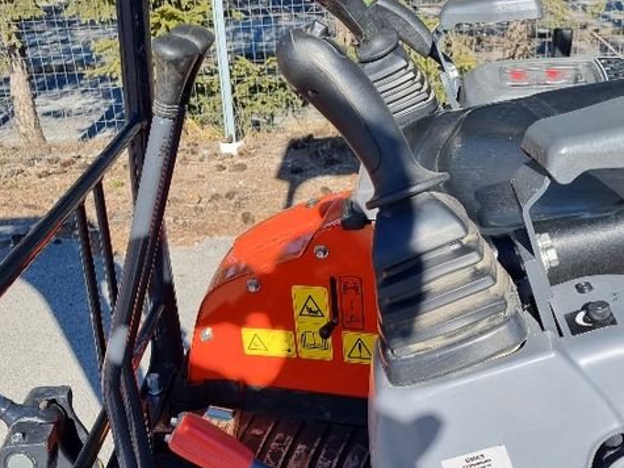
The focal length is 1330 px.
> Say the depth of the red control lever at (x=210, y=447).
1.184 metres.
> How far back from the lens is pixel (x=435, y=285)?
1.118 metres.
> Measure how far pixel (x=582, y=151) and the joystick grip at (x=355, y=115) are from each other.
0.193 metres.
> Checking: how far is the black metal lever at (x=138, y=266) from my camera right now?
1.375 metres.
